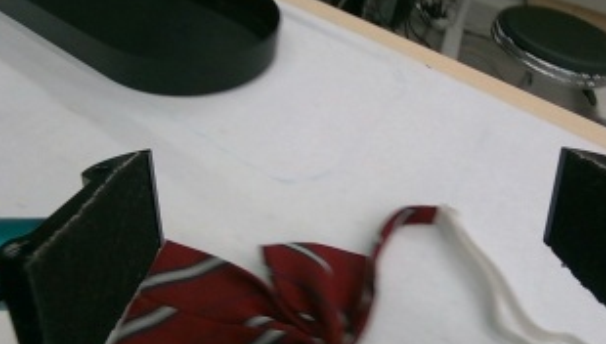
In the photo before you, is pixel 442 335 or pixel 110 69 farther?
pixel 110 69

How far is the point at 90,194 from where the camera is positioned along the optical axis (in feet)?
0.226

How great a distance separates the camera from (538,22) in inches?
41.76

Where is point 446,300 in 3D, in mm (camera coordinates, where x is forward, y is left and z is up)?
(220, -74, -65)

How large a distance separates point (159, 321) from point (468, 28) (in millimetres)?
2144

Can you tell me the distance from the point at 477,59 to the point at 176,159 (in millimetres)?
1797

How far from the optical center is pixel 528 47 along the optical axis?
0.982m

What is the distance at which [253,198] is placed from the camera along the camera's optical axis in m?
0.248

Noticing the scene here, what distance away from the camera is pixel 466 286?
0.745 feet

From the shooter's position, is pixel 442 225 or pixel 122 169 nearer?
pixel 122 169

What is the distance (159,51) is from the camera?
1.104 feet

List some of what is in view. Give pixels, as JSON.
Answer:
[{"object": "tie", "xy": [235, 327]}]

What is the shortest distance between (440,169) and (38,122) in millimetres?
263

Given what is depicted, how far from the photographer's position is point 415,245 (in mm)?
241

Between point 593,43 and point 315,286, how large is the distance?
3.733 ft

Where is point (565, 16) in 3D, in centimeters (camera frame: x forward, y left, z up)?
(110.8, -70.6, 41.7)

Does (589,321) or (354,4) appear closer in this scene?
(589,321)

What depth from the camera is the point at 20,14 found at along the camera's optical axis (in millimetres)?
328
